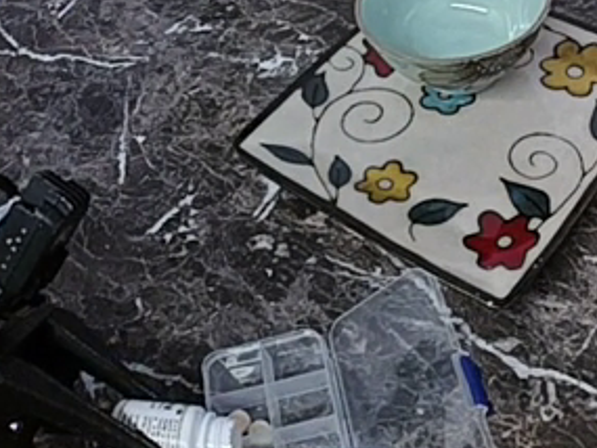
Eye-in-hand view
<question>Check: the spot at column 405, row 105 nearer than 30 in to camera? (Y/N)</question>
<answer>Y</answer>
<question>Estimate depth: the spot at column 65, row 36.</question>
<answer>around 24.6 in</answer>
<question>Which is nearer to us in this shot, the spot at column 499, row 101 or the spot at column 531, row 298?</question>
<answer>the spot at column 531, row 298</answer>
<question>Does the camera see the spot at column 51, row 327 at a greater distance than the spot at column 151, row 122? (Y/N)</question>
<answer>N</answer>
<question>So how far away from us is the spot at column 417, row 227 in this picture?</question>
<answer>around 15.3 in</answer>
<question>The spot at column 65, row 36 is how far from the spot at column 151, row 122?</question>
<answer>around 7.1 in</answer>
